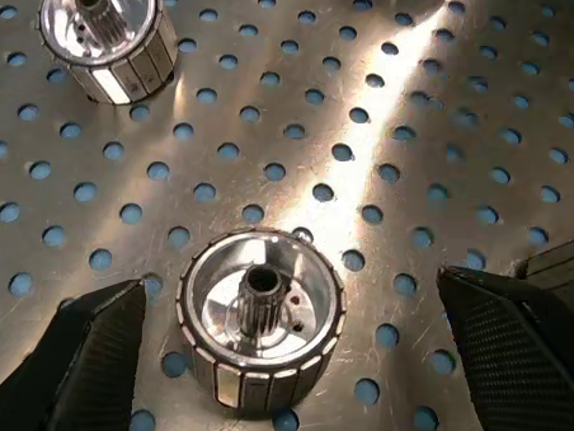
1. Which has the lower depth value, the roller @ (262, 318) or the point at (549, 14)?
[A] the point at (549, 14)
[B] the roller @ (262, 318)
[B]
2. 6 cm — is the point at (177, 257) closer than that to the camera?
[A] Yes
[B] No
[B]
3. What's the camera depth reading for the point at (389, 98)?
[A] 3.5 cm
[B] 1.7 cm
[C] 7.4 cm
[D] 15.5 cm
[D]
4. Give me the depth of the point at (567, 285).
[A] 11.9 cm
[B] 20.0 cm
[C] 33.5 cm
[A]
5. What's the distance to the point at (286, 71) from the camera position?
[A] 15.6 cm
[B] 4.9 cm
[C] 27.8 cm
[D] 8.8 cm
[A]
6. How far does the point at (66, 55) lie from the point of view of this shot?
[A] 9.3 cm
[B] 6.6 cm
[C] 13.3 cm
[C]
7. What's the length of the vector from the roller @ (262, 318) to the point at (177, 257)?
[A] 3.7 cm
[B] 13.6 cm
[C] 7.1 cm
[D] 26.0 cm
[A]
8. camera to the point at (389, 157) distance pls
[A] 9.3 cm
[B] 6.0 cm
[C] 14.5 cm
[C]
